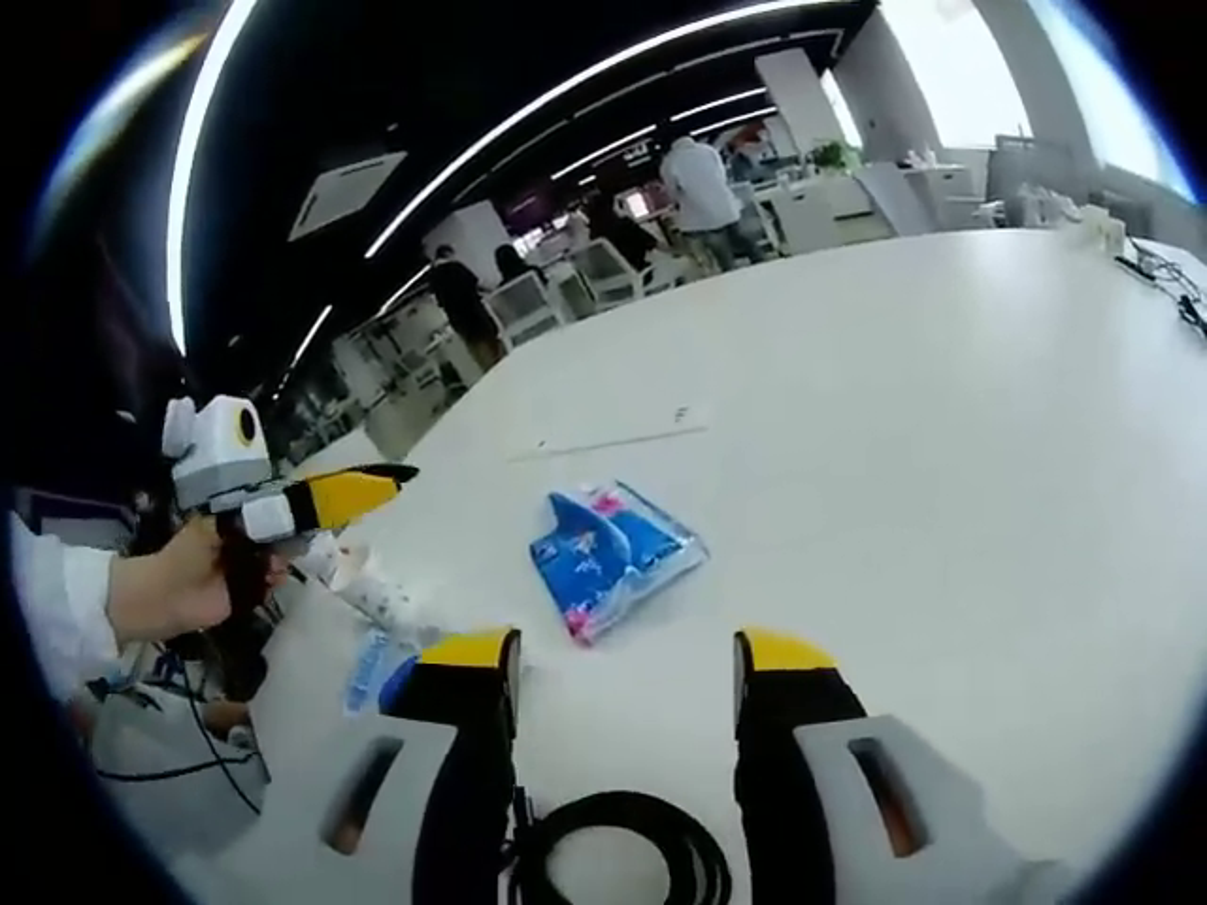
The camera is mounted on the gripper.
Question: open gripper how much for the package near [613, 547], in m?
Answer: ~0.108 m.

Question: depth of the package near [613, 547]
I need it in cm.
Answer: ~28.0 cm.

